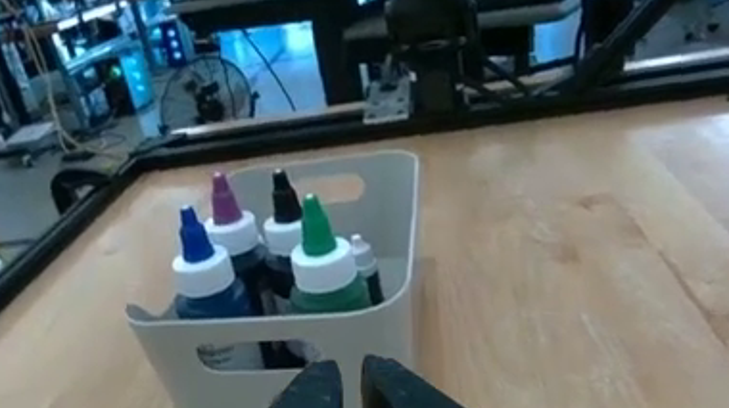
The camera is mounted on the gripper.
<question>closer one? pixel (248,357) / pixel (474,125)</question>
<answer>pixel (248,357)</answer>
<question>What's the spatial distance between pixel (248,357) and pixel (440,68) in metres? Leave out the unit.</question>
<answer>0.490</answer>
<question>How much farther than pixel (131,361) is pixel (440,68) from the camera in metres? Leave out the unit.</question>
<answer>0.321</answer>
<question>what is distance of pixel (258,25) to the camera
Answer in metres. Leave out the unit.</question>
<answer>1.176</answer>
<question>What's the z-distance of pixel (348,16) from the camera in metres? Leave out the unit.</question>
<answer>1.077</answer>
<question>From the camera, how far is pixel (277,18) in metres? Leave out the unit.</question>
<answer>1.144</answer>
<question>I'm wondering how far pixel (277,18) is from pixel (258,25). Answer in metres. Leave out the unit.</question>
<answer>0.052</answer>
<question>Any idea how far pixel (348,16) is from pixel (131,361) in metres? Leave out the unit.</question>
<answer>0.817</answer>
